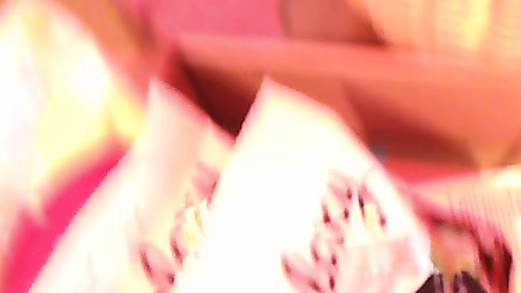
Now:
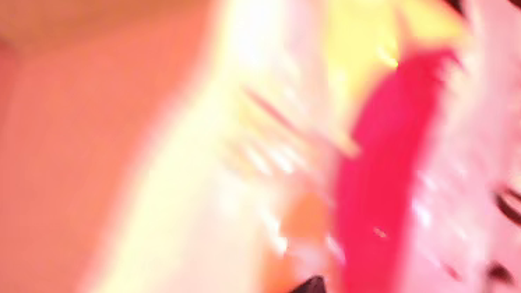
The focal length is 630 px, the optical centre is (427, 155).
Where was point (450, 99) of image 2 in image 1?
[129, 188]
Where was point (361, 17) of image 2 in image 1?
[76, 115]
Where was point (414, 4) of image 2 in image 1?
[125, 112]
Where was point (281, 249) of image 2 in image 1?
out of view
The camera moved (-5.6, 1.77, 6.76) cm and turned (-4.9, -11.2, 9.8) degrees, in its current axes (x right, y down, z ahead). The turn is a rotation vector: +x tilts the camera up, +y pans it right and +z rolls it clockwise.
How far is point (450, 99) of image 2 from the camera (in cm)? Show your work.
Match in image 1: (129, 188)
Lens distortion: small
With the camera's turn undone = (129, 188) rotated by (4.9, 11.2, -9.8) degrees = (273, 170)
Parallax in x = 273 − 450 = -177 px
Pixels from centre = 273 − 427 = -154 px
Depth = (focal length × move right − pixels from centre × move ahead) / parallax = (630 × (-5.6) − (-154) × 6.76) / (-177) = (-3528 − (-1041.04)) / (-177) = -2486.96 / (-177) = 14.1 cm
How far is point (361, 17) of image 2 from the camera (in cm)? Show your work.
Match in image 1: (76, 115)
Lens distortion: small
With the camera's turn undone = (76, 115) rotated by (4.9, 11.2, -9.8) degrees = (216, 112)
Parallax in x = 216 − 361 = -145 px
Pixels from centre = 216 − 427 = -211 px
Depth = (focal length × move right − pixels from centre × move ahead) / parallax = (630 × (-5.6) − (-211) × 6.76) / (-145) = (-3528 − (-1426.36)) / (-145) = -2101.64 / (-145) = 14.5 cm
